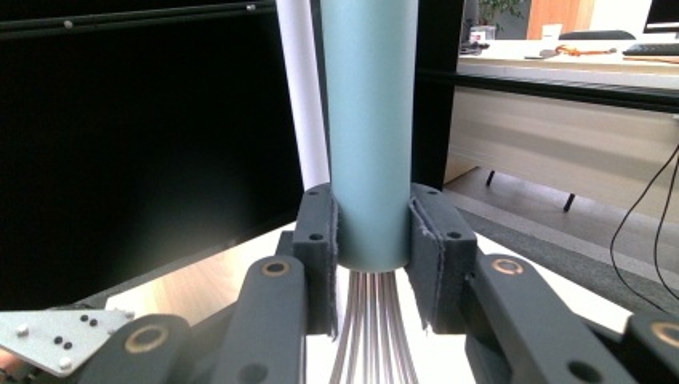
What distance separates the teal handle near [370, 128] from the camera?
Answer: 3.5 inches
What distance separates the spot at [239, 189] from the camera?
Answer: 55.9 inches
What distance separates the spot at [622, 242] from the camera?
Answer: 56.1 inches
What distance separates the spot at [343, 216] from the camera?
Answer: 3.7 inches
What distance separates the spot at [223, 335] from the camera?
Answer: 2.5 inches
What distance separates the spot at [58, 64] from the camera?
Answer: 37.4 inches
